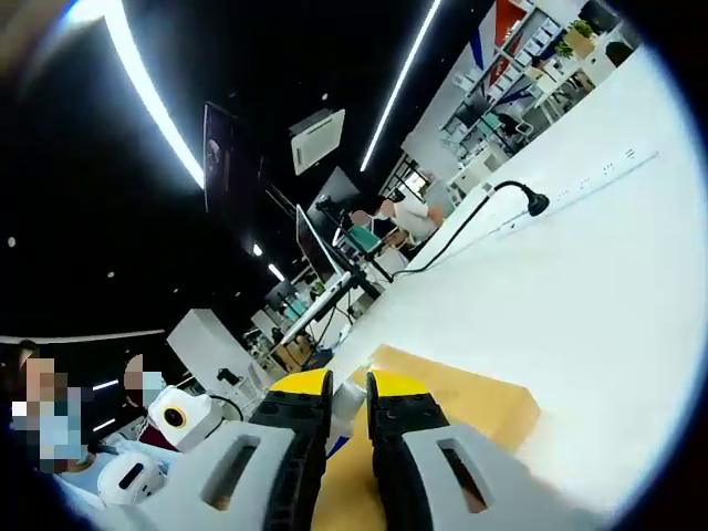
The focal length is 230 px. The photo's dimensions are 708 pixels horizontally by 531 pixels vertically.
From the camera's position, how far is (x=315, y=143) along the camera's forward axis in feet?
9.827

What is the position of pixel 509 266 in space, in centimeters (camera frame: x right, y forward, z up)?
(17.7, 21.9, -0.1)

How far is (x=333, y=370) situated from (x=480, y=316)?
1.075ft

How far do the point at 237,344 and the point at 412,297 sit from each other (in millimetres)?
4881

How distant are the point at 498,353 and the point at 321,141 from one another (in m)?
3.505

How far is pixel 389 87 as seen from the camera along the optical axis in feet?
10.583

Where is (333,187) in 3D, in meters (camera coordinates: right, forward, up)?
(-0.156, 1.967, 0.682)

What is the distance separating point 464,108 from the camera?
107.17 inches

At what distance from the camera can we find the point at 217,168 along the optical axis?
2.291ft

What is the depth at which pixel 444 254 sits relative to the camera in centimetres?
49.1

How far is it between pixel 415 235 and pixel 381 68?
2852mm

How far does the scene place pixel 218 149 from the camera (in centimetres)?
62.6

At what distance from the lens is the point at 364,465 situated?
0.343 feet

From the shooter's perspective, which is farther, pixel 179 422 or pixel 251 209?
pixel 251 209

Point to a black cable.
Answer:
(539, 205)

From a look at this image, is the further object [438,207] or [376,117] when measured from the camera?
[376,117]

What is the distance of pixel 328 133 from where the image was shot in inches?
117.09

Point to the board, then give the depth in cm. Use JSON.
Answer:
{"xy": [465, 403], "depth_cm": 9.7}

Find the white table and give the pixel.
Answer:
(574, 299)

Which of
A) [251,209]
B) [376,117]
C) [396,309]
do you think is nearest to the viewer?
[396,309]

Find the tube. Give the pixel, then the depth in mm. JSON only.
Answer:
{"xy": [346, 403], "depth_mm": 98}
